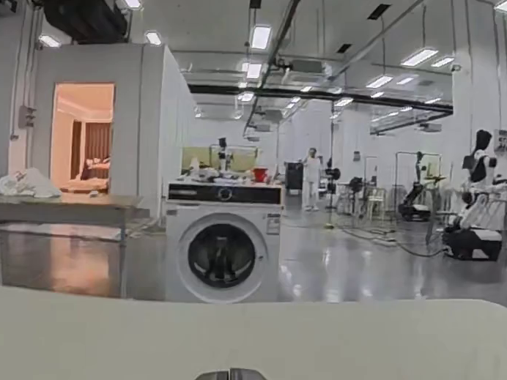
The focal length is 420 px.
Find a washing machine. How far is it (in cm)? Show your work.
Position in the image: (220, 230)
Endpoints: (166, 242), (278, 242)
Size in the image = 278 − 166 = 112 px
Physical size ≈ 56.6 cm
Depth = focal length × physical size / size in the image = 420 × 56.6 / 112 = 212.2 cm
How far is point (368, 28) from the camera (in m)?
9.407
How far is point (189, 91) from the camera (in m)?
8.351
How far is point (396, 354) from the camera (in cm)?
72.8
